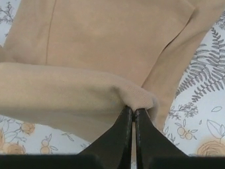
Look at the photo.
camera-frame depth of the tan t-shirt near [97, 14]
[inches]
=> Close to 13.5 in.
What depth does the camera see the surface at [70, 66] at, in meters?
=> It's 0.345 m away.
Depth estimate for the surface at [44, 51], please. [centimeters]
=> I'd estimate 35.5 cm.
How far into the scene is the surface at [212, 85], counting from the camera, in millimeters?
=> Roughly 302 mm from the viewpoint.
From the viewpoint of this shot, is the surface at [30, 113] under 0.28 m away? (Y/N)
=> Y.
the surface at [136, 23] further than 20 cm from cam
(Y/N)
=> Y.
